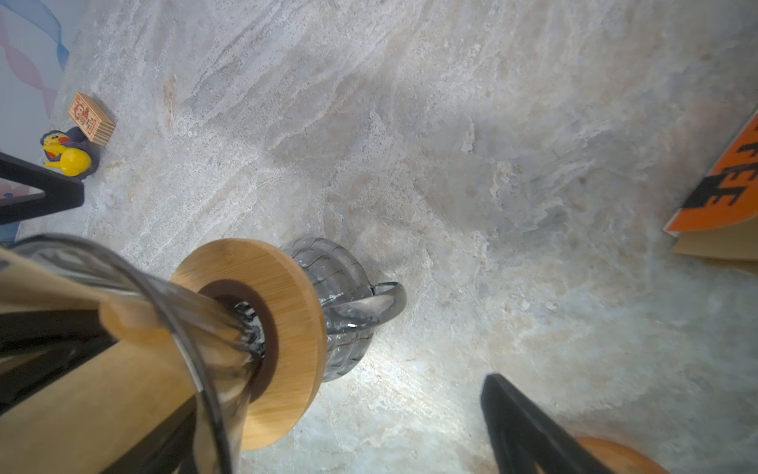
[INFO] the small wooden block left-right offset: 315 mm to the left
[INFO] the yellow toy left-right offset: 336 mm to the left
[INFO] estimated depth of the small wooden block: 315 mm
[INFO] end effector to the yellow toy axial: 258 mm
